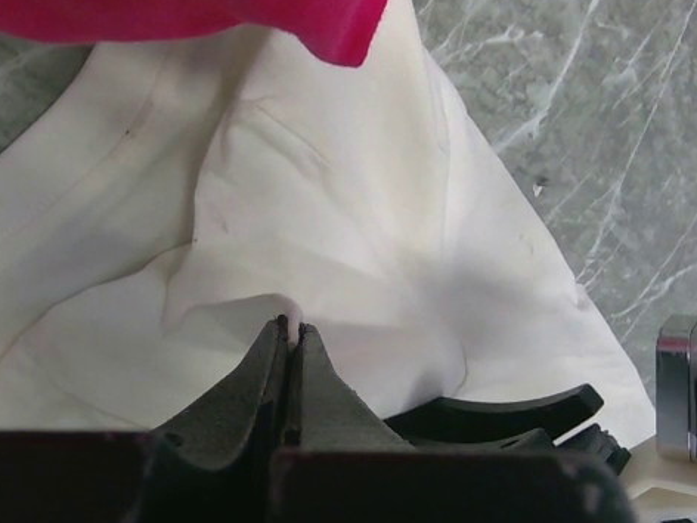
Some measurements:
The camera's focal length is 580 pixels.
> Which is farther out, the spot at <442, 412> or the spot at <507, 278>?
spot at <507, 278>
> From this vantage point, how far off is the spot at <482, 33>? In mm, please.
277
> is the spot at <530, 435> nearer to camera compared to the spot at <684, 115>
Yes.
> How far does the camera sit from the spot at <523, 392>? In mm, please.
407
> Report the depth value at the spot at <498, 321>. In mm, please.
357
> What's the straight distance from the spot at <530, 435> over to the spot at <523, 392>? In mm, please.
186
